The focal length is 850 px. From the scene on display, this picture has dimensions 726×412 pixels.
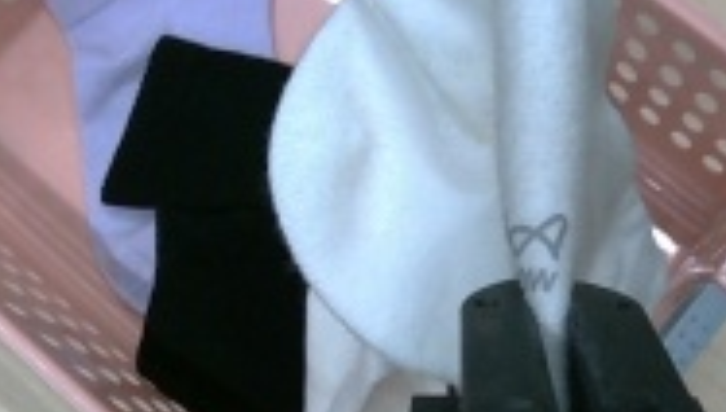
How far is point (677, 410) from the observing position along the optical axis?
7.4 cm

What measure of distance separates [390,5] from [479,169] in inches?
1.20

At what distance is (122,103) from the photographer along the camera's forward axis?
35.5cm

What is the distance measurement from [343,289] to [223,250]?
0.178 meters

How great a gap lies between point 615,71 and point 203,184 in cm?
15.7

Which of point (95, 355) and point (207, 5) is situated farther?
point (207, 5)

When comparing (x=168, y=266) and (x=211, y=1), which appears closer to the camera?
(x=168, y=266)

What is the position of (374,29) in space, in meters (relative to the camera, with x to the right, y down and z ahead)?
(0.002, -0.028, 0.139)

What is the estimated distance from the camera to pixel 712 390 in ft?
0.975

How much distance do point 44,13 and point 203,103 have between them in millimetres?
85

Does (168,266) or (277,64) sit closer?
(168,266)

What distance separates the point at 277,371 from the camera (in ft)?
0.965

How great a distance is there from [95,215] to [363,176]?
0.765 feet

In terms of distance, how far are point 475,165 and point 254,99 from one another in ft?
0.726

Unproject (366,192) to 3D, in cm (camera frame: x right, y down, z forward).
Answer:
(0.1, -0.2, 13.6)

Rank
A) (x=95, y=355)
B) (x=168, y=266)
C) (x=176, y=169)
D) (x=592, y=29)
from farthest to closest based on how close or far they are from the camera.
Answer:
1. (x=176, y=169)
2. (x=168, y=266)
3. (x=95, y=355)
4. (x=592, y=29)

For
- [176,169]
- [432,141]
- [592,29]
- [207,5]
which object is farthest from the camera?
[207,5]

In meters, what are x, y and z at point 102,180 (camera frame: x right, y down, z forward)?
(-0.101, -0.009, 0.349)

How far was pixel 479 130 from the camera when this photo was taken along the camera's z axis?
134mm

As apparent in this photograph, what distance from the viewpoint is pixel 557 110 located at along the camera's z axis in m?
0.103

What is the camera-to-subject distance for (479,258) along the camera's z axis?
0.131 m

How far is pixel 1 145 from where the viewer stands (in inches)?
14.26

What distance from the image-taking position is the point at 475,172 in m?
0.133
